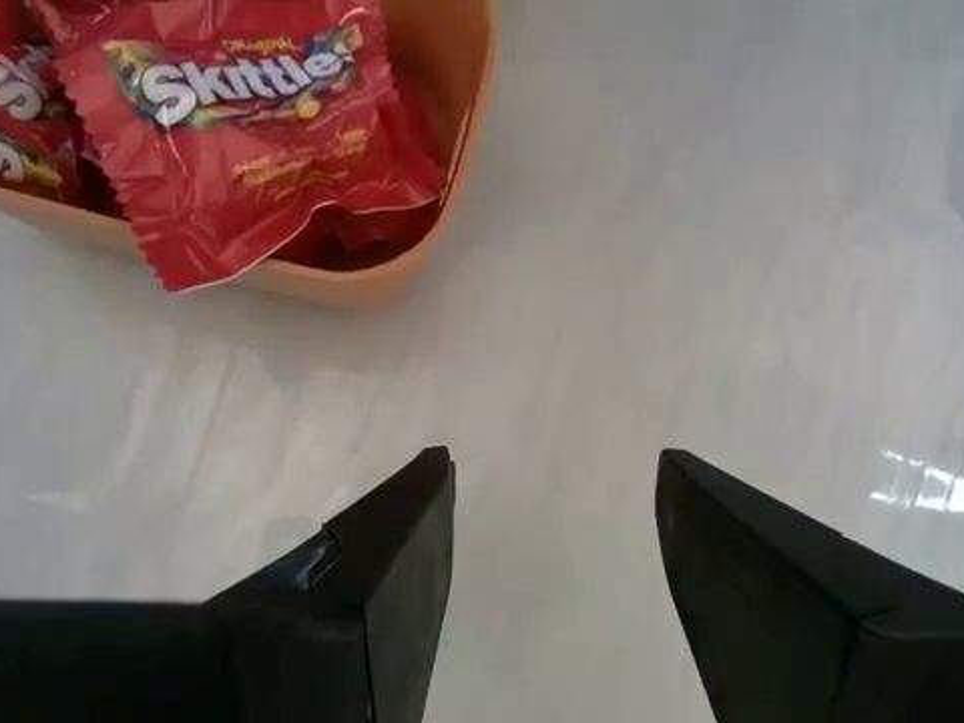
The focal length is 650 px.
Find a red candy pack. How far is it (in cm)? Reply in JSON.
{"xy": [235, 97], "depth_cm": 15.6}
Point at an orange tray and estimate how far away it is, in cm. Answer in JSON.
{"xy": [444, 43], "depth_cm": 19.9}
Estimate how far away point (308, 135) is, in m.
0.160
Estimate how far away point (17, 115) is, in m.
0.163
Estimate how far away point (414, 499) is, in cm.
8.4
